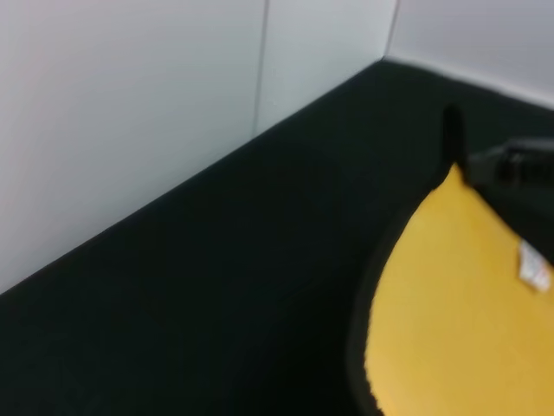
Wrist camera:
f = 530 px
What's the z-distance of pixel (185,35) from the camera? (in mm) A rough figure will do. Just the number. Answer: 417
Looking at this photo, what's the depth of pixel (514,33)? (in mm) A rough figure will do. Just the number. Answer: 731
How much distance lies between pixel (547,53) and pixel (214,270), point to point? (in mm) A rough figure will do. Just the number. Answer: 584
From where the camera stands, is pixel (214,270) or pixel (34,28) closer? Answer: pixel (34,28)
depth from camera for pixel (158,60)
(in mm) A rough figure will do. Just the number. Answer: 403
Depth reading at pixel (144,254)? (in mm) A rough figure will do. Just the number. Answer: 411
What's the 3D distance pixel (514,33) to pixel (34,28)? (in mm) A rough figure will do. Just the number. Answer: 647
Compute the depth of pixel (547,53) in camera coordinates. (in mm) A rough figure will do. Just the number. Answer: 721
